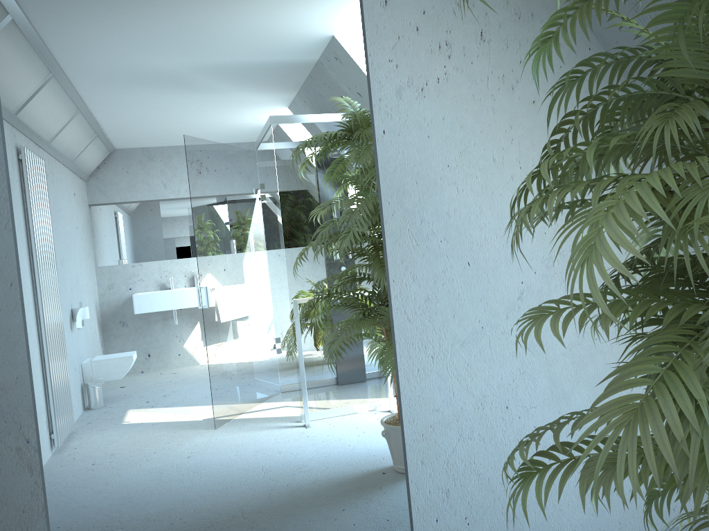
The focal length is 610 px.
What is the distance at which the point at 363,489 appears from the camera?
2020mm

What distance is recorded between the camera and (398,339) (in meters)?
2.03

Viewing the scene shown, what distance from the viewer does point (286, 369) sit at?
6.41 ft

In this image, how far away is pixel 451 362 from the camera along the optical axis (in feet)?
6.83

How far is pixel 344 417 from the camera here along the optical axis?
2.00 m

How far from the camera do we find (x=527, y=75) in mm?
2151

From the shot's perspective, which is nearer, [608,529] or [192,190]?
[192,190]

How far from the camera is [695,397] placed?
0.84m

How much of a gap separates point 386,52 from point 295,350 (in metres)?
1.02

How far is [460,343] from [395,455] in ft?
1.42

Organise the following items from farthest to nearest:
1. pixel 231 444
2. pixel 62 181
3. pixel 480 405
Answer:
1. pixel 480 405
2. pixel 231 444
3. pixel 62 181

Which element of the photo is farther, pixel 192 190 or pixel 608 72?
pixel 608 72

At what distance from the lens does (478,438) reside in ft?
6.92

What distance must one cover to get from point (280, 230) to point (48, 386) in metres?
0.81

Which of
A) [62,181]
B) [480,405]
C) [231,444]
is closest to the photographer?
[62,181]

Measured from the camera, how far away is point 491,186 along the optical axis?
6.95ft

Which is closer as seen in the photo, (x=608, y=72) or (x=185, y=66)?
(x=185, y=66)

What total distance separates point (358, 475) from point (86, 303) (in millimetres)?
1009

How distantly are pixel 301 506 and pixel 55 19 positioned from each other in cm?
165

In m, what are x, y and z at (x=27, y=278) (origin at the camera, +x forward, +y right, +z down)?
(1.76, -0.94, 0.04)

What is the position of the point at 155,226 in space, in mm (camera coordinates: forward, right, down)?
(1849, -599, -118)

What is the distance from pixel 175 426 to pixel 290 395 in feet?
1.18

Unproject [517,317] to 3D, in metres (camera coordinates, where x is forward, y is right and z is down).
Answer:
(2.15, 0.57, 0.18)
